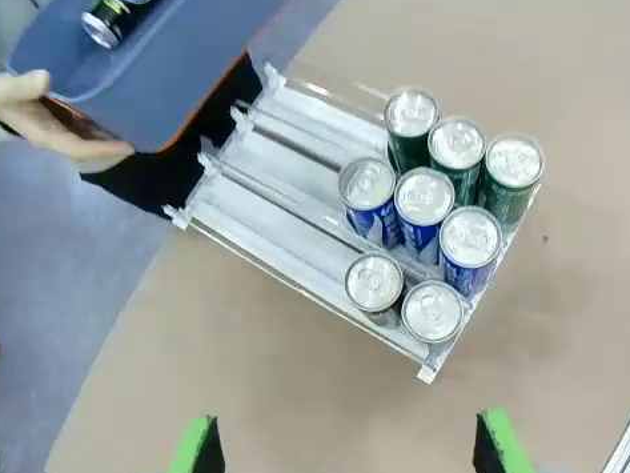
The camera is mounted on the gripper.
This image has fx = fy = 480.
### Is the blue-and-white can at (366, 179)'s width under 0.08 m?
yes

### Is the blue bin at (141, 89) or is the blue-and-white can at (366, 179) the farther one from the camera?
The blue-and-white can lies farther out.

